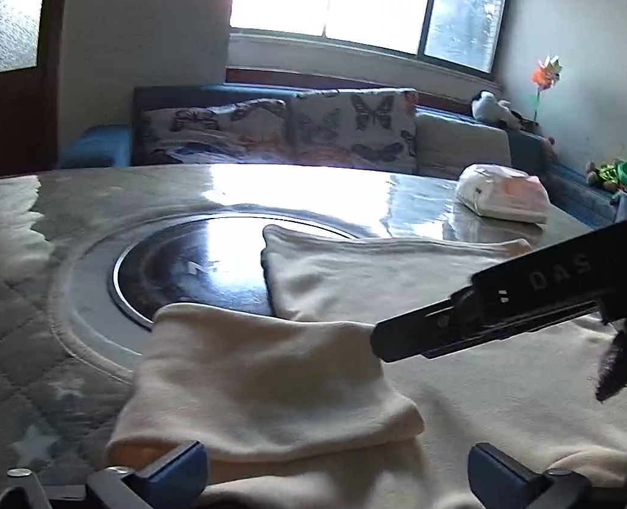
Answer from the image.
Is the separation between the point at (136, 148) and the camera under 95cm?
No
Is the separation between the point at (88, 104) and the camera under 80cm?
No
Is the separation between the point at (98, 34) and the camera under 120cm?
No
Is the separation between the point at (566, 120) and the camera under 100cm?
No
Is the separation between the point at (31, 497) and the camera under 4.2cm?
No
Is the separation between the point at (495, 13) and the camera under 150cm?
No
